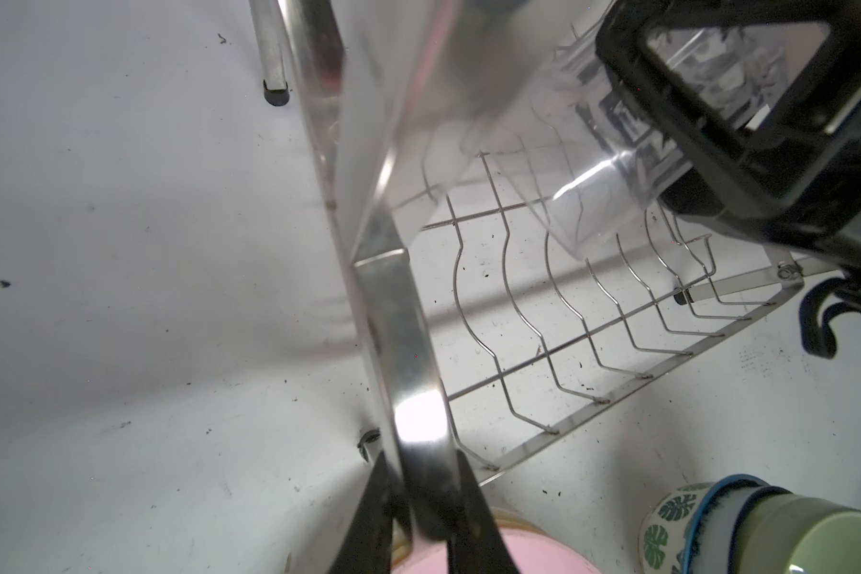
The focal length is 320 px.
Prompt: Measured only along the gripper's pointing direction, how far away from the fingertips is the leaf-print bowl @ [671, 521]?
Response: Roughly 5.4 centimetres.

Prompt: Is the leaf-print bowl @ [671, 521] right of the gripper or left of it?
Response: Confirmed: right.

